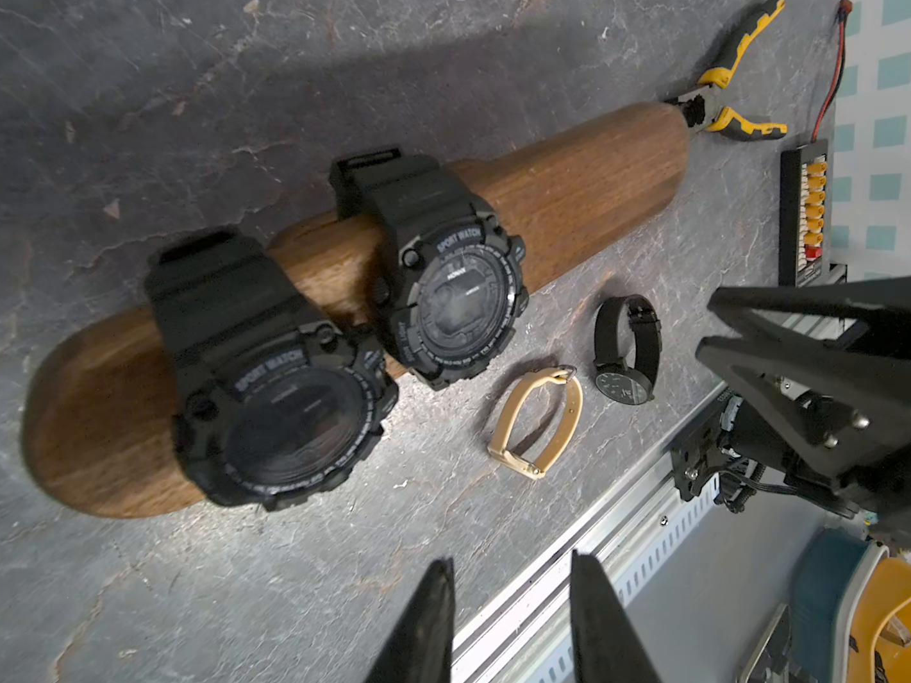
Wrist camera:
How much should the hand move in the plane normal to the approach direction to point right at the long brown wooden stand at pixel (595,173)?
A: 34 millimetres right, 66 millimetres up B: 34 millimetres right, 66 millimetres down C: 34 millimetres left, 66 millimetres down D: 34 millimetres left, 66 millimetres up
A
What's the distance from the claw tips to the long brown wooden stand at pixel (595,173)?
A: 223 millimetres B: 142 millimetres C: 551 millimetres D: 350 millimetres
B
